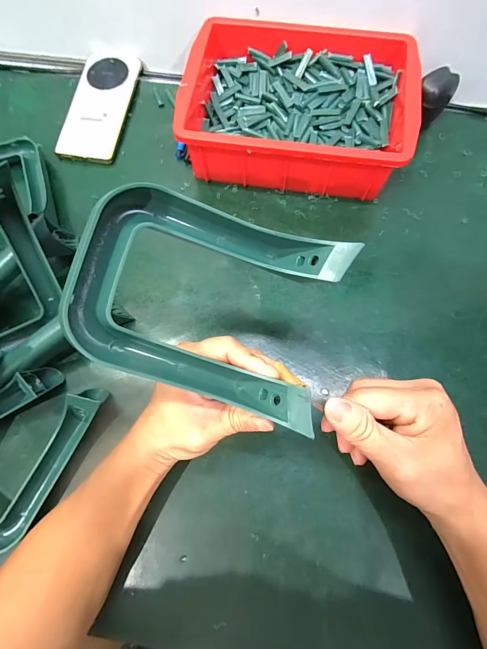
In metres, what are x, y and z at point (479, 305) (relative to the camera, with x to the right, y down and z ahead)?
(0.252, -0.020, 0.348)

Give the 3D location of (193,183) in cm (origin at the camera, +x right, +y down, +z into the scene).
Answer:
(-6.2, -17.3, 40.1)

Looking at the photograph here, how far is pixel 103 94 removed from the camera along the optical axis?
1.403ft

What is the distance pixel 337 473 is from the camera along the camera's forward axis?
11.79 inches

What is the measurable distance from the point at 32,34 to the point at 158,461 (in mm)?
653

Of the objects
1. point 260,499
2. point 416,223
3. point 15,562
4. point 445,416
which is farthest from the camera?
point 416,223

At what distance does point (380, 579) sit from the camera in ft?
0.901

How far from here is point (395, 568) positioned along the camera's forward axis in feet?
0.906

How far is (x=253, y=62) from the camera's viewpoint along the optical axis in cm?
40.3

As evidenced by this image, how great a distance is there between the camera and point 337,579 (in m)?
0.275

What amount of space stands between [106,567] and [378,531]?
8.79 inches

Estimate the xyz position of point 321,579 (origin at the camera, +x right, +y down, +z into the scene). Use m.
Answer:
(0.066, 0.214, 0.274)

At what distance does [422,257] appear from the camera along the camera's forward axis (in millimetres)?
364

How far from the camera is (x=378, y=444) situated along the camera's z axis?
0.202 meters

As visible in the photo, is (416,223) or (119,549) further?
(416,223)

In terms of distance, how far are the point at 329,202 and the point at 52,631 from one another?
45.5 centimetres

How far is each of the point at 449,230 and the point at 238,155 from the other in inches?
10.00

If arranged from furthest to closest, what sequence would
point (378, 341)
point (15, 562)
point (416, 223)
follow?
point (416, 223)
point (378, 341)
point (15, 562)

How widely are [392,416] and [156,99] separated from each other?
1.560ft

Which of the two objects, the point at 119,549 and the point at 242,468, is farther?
the point at 242,468

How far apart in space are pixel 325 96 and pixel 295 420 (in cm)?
38.8

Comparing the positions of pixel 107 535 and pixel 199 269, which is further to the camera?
pixel 199 269

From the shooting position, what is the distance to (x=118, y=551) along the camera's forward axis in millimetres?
248
